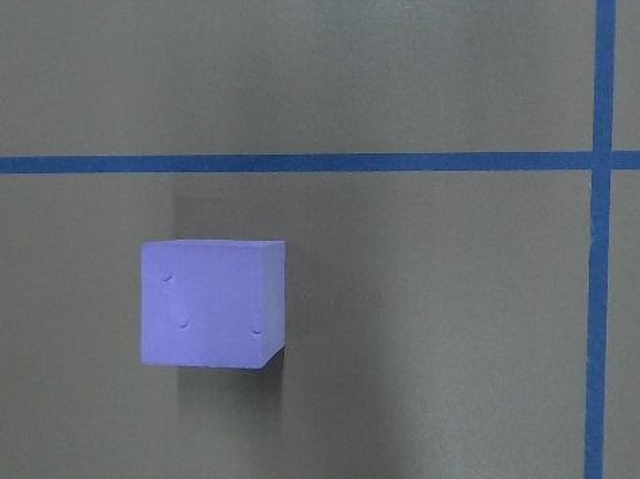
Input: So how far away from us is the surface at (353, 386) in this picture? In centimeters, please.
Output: 35.5 cm from the camera.
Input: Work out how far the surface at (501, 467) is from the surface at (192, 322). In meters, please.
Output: Approximately 0.190 m.
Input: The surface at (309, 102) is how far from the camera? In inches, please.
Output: I'd say 13.9 in.
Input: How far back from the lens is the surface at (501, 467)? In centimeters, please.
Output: 34.5 cm, roughly.
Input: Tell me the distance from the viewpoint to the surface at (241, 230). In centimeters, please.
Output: 36.0 cm.
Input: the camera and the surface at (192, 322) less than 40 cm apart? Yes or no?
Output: Yes.
